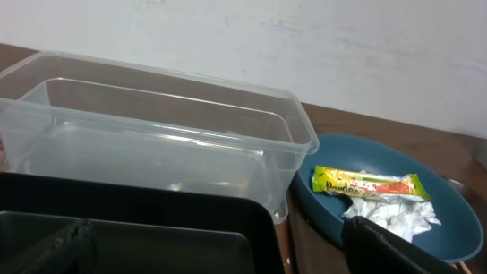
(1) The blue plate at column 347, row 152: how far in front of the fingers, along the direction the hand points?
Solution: Approximately 291 millimeters.
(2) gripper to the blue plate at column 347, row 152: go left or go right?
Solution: The answer is right.
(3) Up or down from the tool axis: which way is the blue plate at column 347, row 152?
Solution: It's down in the gripper's frame.
